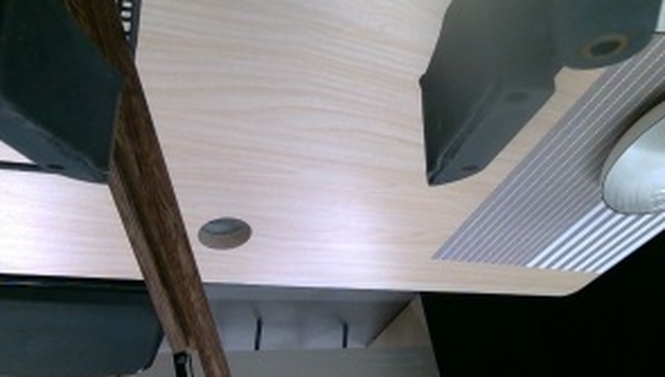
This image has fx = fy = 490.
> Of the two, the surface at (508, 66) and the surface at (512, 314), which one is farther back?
surface at (512, 314)
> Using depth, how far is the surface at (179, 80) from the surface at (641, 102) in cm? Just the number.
39.0
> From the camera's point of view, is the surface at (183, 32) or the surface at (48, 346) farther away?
surface at (48, 346)
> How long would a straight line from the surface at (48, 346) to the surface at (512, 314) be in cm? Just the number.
142.5
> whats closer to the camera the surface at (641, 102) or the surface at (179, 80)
surface at (179, 80)
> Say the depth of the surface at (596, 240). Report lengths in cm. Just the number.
62.2
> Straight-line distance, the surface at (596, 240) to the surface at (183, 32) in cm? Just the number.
55.5
